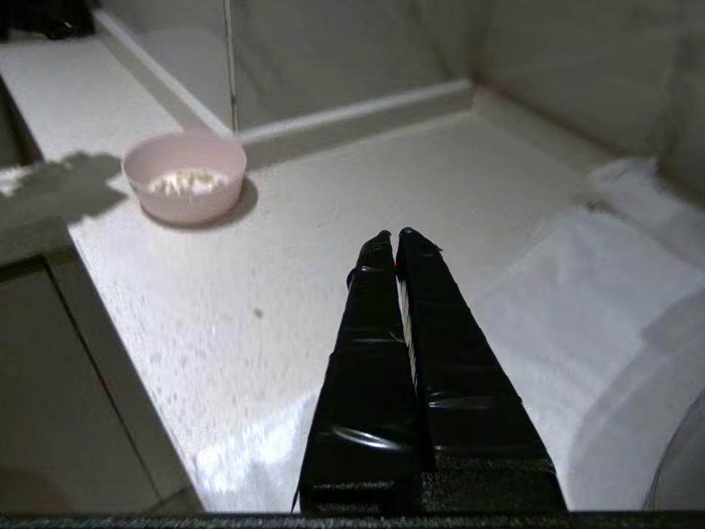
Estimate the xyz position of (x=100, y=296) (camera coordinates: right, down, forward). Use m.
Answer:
(-0.217, 0.028, 0.407)

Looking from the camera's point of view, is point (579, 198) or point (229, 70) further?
point (579, 198)

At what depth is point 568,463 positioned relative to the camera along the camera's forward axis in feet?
1.05

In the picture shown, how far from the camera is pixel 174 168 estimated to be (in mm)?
541

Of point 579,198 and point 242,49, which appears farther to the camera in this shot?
point 579,198

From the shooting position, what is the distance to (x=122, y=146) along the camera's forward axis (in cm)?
57.5

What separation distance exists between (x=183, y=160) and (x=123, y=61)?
0.32 metres

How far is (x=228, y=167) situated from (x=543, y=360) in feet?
1.26

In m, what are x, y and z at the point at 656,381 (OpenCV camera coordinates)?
(0.247, 0.096, 0.379)

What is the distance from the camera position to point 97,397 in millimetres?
676

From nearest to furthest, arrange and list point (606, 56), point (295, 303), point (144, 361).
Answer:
1. point (144, 361)
2. point (295, 303)
3. point (606, 56)

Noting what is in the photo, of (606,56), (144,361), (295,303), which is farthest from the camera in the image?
(606,56)

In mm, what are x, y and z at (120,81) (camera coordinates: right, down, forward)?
(-344, -270, 701)

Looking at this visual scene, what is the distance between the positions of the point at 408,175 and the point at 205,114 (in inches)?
10.05

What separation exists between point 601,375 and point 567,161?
0.37m

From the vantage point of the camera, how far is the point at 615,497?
30.5 centimetres

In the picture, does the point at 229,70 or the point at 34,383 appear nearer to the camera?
the point at 229,70

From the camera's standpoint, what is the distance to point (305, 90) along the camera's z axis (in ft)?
1.84

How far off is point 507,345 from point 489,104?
463mm

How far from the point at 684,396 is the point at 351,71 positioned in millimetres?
487

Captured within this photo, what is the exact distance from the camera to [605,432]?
0.34 metres

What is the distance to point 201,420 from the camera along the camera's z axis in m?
0.33

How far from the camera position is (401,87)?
65.8 centimetres
